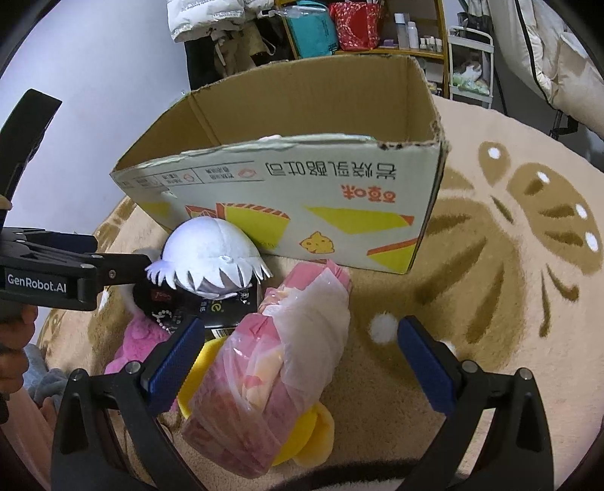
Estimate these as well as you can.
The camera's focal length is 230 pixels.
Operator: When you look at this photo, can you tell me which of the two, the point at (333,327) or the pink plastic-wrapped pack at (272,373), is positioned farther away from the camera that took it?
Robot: The point at (333,327)
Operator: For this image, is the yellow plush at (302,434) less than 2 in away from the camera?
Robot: No
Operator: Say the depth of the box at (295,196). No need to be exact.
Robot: Approximately 11 cm
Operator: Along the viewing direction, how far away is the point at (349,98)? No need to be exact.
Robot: Approximately 18 cm
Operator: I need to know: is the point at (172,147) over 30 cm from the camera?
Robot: No
